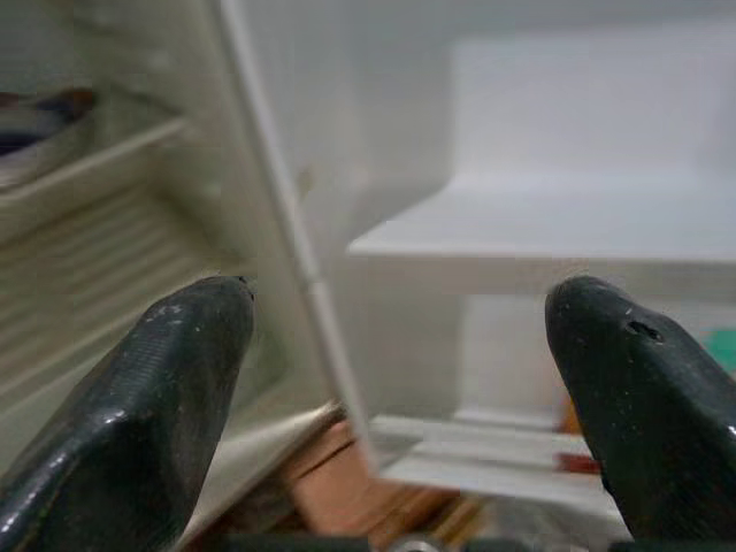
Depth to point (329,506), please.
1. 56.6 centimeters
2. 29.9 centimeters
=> 1
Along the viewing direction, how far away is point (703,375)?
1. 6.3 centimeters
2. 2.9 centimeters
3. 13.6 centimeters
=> 1
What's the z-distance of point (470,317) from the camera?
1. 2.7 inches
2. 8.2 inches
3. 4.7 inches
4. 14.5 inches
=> 4
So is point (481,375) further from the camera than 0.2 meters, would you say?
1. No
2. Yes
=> 2
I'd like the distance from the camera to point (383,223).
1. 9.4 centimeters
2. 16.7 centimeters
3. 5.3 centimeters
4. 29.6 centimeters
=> 4
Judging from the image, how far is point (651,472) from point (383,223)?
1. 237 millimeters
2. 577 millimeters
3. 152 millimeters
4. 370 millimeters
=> 1
